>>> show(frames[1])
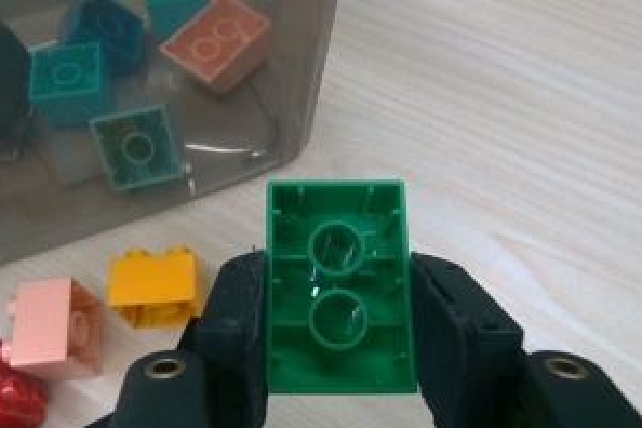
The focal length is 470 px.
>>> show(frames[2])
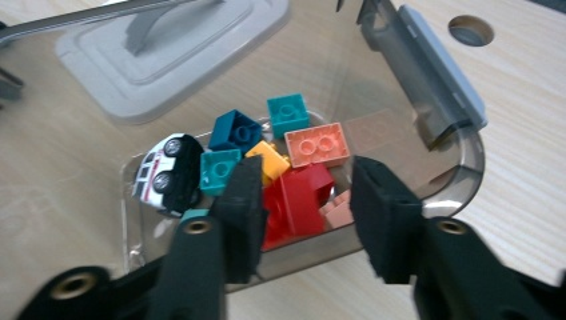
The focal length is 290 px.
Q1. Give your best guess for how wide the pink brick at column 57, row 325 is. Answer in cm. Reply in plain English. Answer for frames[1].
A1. Edge to edge, the pink brick at column 57, row 325 spans 3.3 cm.

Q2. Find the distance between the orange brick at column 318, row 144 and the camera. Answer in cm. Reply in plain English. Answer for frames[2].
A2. The orange brick at column 318, row 144 has a depth from the camera of 24.2 cm.

